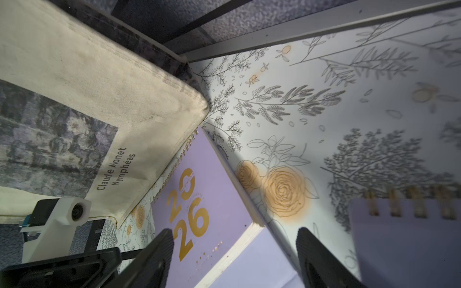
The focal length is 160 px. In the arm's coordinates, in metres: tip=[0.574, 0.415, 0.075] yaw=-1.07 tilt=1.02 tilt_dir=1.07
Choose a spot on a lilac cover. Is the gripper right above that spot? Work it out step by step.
Lilac cover: pixel (231, 220)
Going straight down, the gripper lands at: (276, 228)
Gap right in the image ≈ -0.036 m
Gap up in the image ≈ 0.005 m
Image right, in the arm's axes = (cos(yaw), sin(yaw)) = (cos(-1.07), sin(-1.07)) = (0.480, -0.877)
Image up, in the arm's axes = (-sin(yaw), cos(yaw)) = (0.877, 0.480)
Move = gap right × image right + gap up × image up = -0.036 × (0.480, -0.877) + 0.005 × (0.877, 0.480) = (-0.013, 0.034) m
New position = tip + move = (0.574, 0.415) + (-0.013, 0.034) = (0.561, 0.449) m
Distance to move = √((-0.013)² + 0.034²) = 0.036 m
Lined up (within 0.02 m)? 0.036 ≥ 0.02, so no
